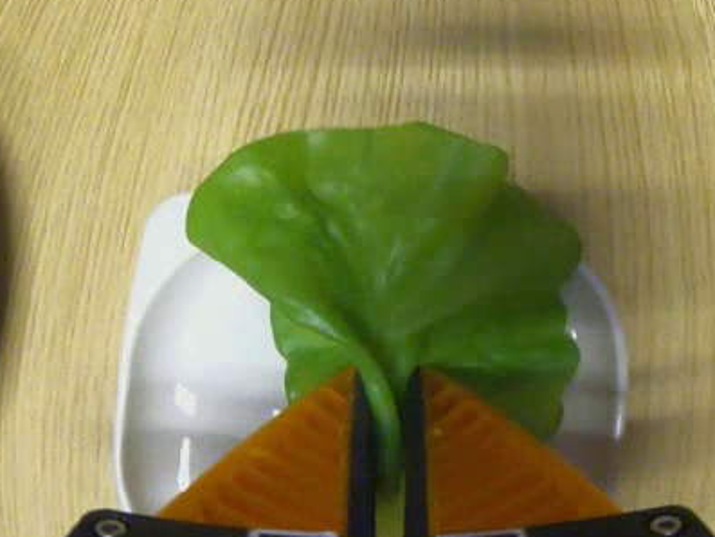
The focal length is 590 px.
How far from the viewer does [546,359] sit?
0.495 ft

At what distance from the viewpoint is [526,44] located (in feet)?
0.626

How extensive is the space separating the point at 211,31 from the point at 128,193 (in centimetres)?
7.8

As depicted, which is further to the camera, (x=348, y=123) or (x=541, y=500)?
(x=348, y=123)

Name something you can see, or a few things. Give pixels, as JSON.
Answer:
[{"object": "leafy greens", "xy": [395, 244]}]

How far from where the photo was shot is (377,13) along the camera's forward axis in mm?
199

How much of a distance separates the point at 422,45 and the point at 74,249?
15.0 centimetres

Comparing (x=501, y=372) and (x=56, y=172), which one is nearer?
(x=501, y=372)

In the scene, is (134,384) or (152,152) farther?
(152,152)

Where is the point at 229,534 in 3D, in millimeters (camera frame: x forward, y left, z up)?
(83, 20, -49)

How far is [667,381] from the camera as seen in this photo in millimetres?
168

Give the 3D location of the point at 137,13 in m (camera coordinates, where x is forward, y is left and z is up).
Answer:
(0.209, 0.093, 0.115)

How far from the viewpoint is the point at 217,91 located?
0.200 meters

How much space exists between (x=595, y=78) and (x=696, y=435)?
14.6 cm

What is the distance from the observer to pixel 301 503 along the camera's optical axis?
0.325 feet

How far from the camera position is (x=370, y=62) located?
0.196m

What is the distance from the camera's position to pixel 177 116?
0.199m

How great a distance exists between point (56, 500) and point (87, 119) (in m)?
0.165
